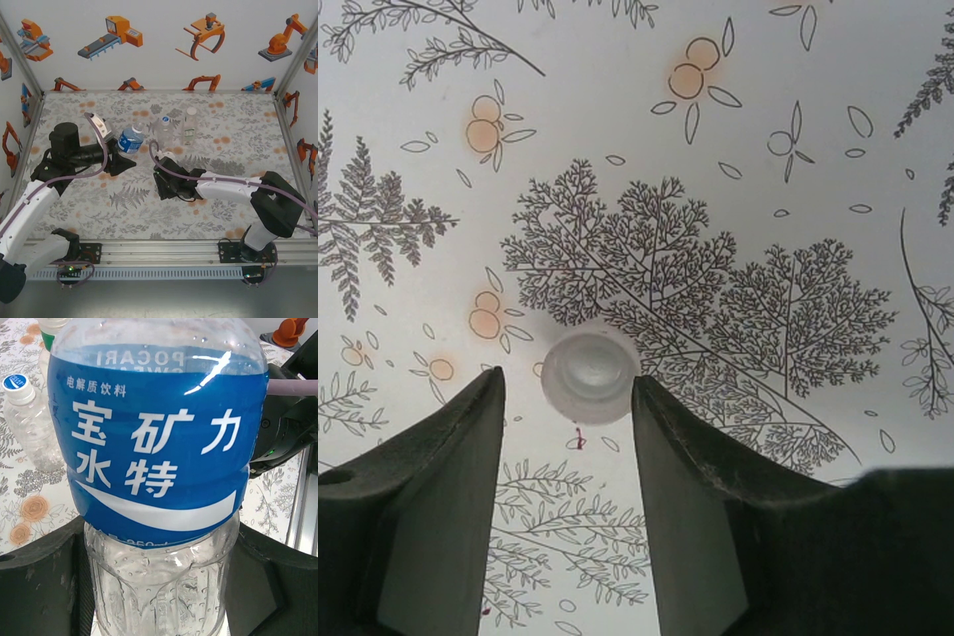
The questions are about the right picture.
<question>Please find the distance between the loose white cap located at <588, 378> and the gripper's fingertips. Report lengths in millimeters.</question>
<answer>26 millimetres</answer>
